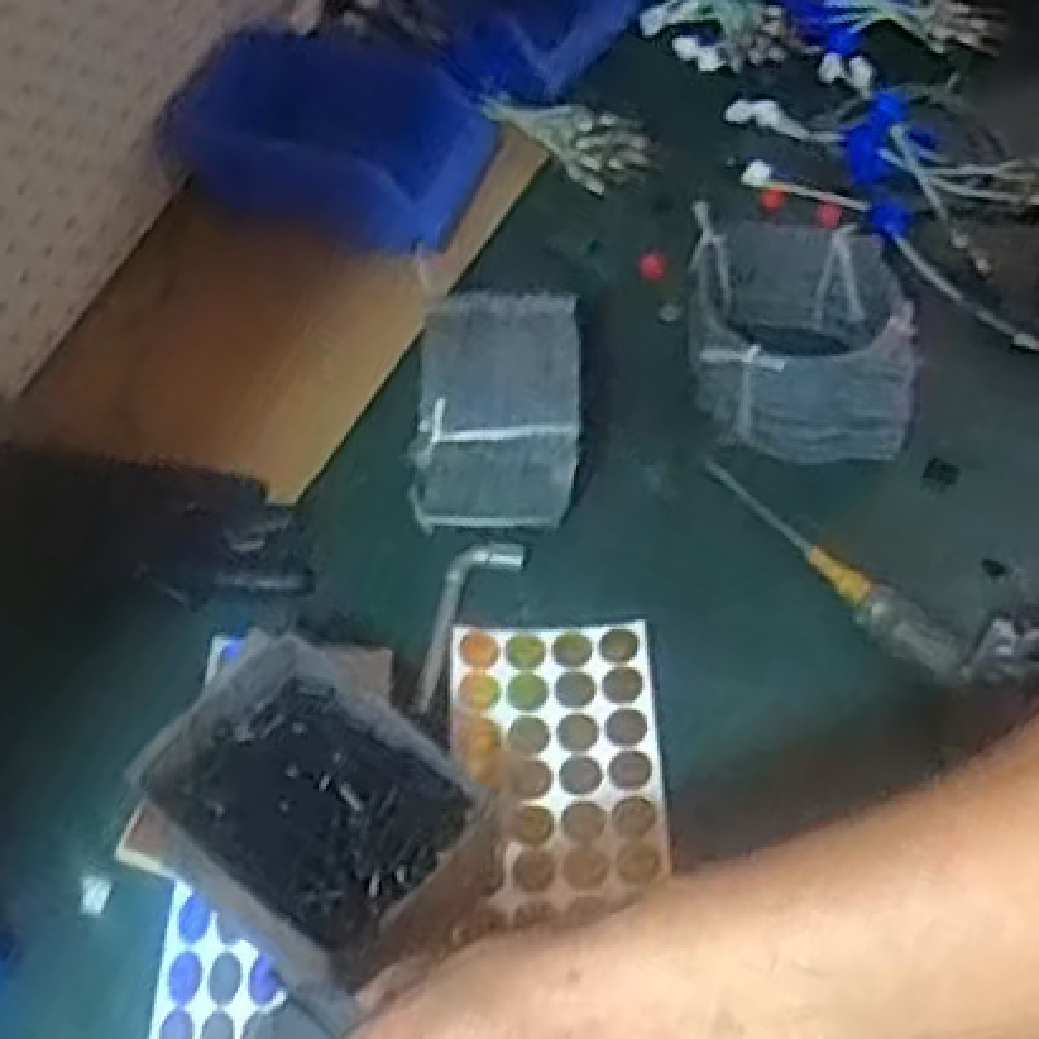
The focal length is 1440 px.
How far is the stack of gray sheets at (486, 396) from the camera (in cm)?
79.1
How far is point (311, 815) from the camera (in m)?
0.61
